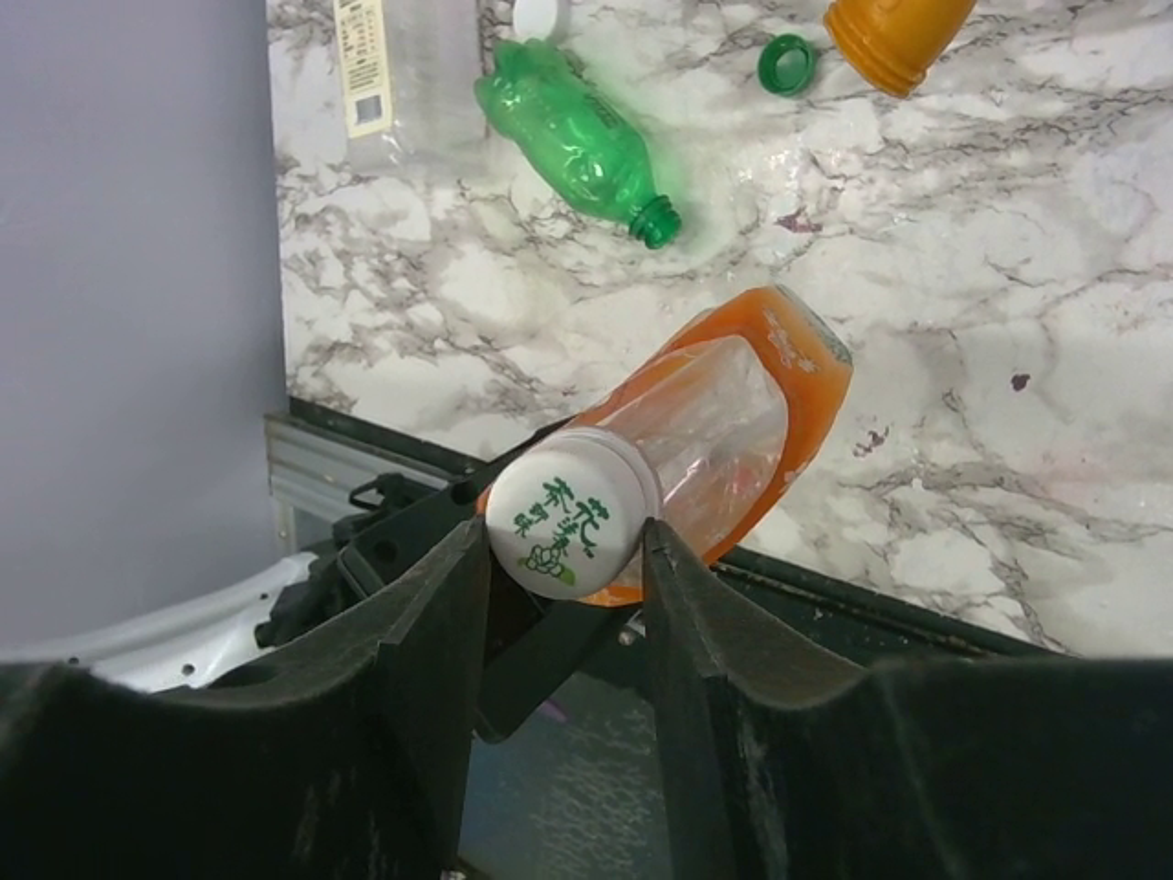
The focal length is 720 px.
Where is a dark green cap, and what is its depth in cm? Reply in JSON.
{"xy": [790, 63], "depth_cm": 39.4}
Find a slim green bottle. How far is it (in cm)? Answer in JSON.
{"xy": [580, 134], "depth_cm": 42.7}
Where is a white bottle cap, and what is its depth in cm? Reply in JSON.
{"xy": [572, 517], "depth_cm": 13.6}
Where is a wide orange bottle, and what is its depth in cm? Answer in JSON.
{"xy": [732, 440], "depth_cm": 17.3}
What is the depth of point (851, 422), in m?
0.42
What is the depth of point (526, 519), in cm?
13.9
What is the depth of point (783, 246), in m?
0.42
